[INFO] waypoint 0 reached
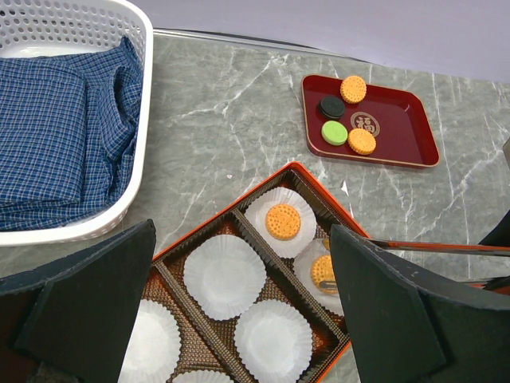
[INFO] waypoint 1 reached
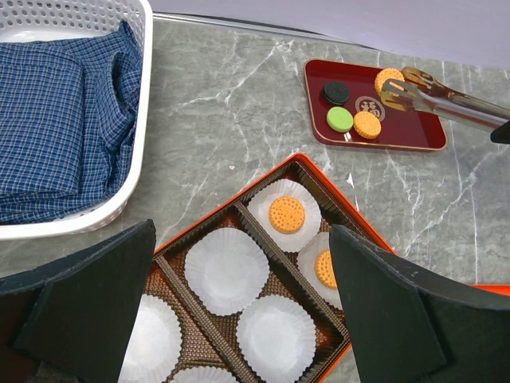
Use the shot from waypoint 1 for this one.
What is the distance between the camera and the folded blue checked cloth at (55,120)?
35.1 cm

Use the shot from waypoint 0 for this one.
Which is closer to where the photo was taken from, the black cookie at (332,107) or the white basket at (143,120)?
The white basket

